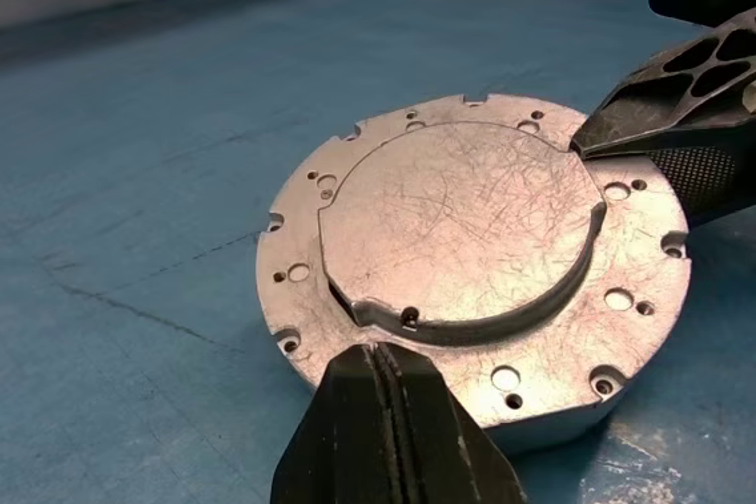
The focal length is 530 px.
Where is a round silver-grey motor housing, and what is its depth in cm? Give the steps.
Location: (450, 233)
Endpoints: (280, 192), (672, 325)
Size in pixels = sqrt((672 - 280)^2 + (325 - 192)^2) = 414 px
Actual size ≈ 9.8 cm
Distance = focal length * actual size / size in pixels = 530 * 9.8 / 414 = 12.5 cm
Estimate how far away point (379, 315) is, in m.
0.115
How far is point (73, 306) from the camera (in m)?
0.179
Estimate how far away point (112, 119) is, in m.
0.304
